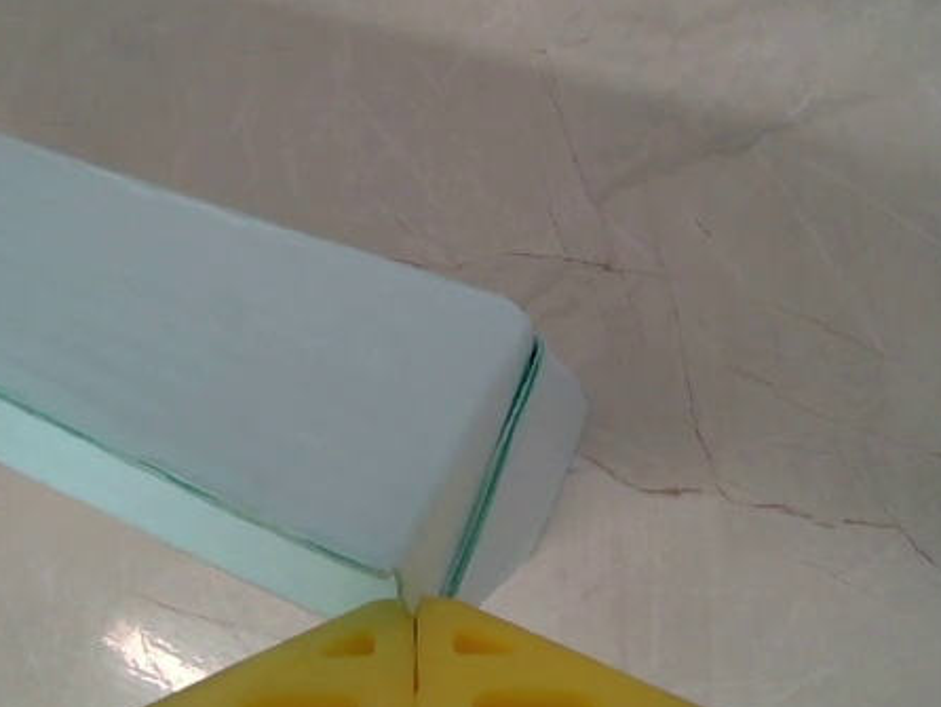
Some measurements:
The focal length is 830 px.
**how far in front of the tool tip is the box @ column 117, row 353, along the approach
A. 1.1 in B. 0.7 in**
B. 0.7 in

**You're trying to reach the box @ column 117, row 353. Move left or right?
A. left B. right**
A. left

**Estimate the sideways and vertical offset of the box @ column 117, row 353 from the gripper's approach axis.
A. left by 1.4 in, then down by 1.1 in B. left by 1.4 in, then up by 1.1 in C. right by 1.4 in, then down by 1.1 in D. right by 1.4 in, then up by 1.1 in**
B. left by 1.4 in, then up by 1.1 in

